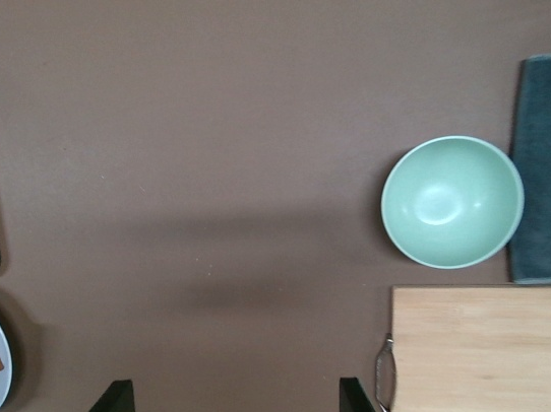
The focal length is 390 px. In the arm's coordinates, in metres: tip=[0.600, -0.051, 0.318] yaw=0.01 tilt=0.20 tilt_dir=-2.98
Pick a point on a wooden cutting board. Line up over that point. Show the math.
Wooden cutting board: pixel (490, 369)
Going straight down, the gripper lands at: (304, 255)
Gap right in the picture ≈ 0.215 m
Gap up in the picture ≈ -0.129 m
Picture right, in the arm's axes = (cos(yaw), sin(yaw)) = (cos(0.01), sin(0.01)) = (1.000, 0.010)
Picture up, in the arm's axes = (-sin(yaw), cos(yaw)) = (-0.010, 1.000)
Move = gap right × picture right + gap up × picture up = 0.215 × (1.000, 0.010) + (-0.129) × (-0.010, 1.000) = (0.216, -0.127) m
Goal = tip + move = (0.600, -0.051) + (0.216, -0.127) = (0.816, -0.178) m
Distance to move = √(0.216² + (-0.127)²) = 0.251 m
Lined up to begin with (within 0.02 m)? 0.251 ≥ 0.02, so no
